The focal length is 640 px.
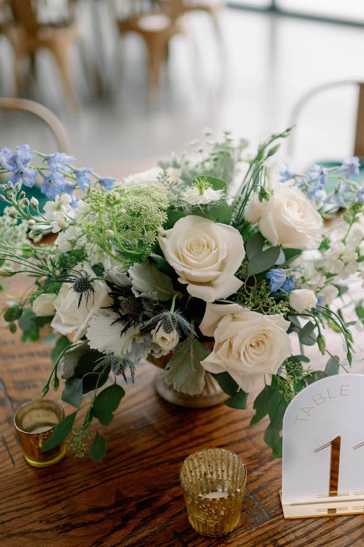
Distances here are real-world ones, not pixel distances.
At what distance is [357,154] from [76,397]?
1.42 m

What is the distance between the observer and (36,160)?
142 inches

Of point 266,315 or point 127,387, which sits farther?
point 127,387

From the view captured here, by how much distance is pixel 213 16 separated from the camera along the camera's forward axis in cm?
471

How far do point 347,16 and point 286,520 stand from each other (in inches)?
229

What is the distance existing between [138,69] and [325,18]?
74.8 inches

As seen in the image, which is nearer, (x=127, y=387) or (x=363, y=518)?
(x=363, y=518)

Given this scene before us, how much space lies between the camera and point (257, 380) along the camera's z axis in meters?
0.84

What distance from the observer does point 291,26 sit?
5938 millimetres

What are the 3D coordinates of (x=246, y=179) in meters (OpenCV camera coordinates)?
(0.10, -0.15, 1.00)

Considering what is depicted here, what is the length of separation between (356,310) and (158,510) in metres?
0.46

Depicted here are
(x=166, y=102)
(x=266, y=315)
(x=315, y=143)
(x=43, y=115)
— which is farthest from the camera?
(x=166, y=102)

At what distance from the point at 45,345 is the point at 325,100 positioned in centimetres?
363

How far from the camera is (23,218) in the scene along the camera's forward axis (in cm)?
88

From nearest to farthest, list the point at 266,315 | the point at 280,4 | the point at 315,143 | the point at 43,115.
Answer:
the point at 266,315
the point at 43,115
the point at 315,143
the point at 280,4

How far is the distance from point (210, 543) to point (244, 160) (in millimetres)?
548

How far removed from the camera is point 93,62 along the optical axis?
4832 mm

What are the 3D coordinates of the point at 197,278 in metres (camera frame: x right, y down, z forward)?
(0.02, 0.01, 0.81)

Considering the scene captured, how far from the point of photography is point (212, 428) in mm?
1012

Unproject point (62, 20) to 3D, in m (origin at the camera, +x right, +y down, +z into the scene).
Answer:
(-0.82, -1.74, 4.44)

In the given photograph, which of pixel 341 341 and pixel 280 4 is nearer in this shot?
pixel 341 341

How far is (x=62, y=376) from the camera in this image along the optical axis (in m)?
0.90

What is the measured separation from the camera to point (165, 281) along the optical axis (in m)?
0.85
